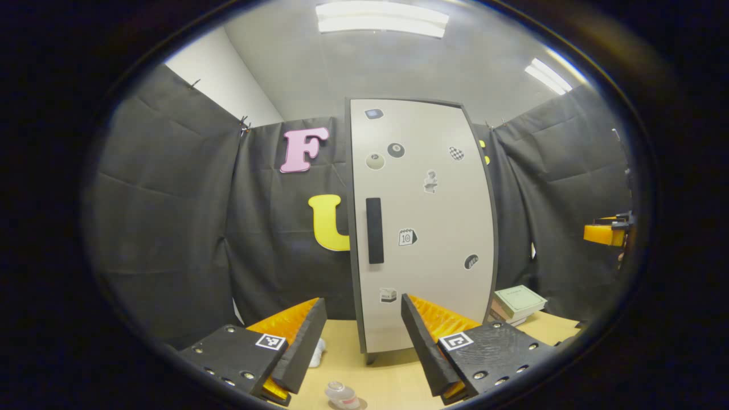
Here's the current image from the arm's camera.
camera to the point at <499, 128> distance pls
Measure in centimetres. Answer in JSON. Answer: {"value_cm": 106.2}
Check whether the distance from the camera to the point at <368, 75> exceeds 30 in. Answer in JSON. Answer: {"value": true}
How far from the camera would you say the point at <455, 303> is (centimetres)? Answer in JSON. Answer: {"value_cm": 34.1}
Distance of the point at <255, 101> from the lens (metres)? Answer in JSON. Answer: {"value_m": 1.588}
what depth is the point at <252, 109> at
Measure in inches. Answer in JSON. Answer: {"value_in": 61.3}
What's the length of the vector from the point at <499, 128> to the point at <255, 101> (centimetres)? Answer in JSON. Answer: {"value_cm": 263.1}
